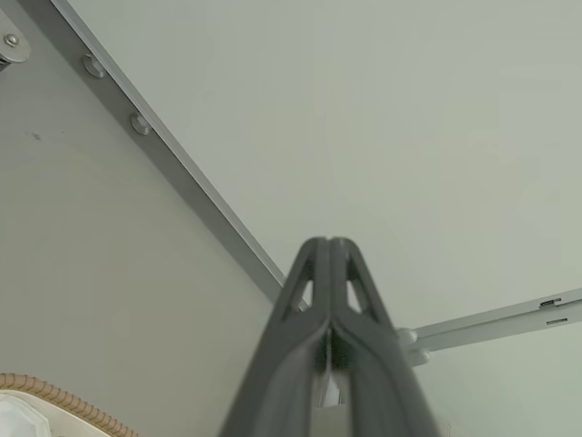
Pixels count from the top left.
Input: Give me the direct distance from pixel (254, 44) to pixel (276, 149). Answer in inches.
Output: 6.0 inches
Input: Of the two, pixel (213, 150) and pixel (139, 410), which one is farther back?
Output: pixel (213, 150)
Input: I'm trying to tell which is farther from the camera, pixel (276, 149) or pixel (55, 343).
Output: pixel (276, 149)
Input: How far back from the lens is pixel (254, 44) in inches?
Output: 25.3 inches
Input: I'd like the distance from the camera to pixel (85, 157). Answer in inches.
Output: 27.3 inches
